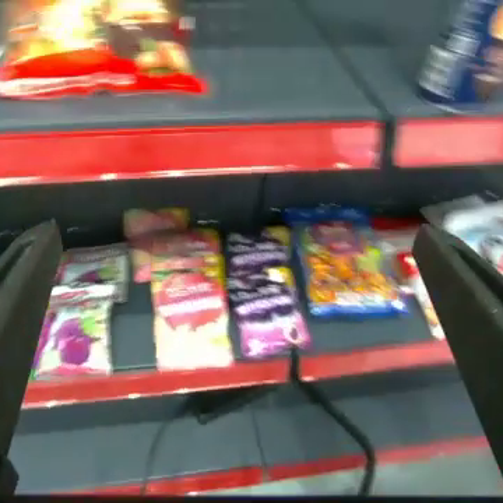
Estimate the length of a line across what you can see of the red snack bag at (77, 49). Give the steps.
True size ≈ 15.6 cm
Opposite edges: (2, 49), (185, 49)
Size in pixels = 185 − 2 = 183 px
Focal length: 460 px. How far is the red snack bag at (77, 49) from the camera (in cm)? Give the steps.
Depth = focal length × true size ÷ size in pixels = 460 × 15.6 ÷ 183 = 39.2 cm
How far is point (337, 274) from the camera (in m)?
0.772
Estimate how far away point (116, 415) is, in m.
1.005
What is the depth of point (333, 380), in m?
1.104
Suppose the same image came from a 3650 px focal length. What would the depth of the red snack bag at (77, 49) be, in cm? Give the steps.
Depth = focal length × true size ÷ size in pixels = 3650 × 15.6 ÷ 183 = 311.1 cm
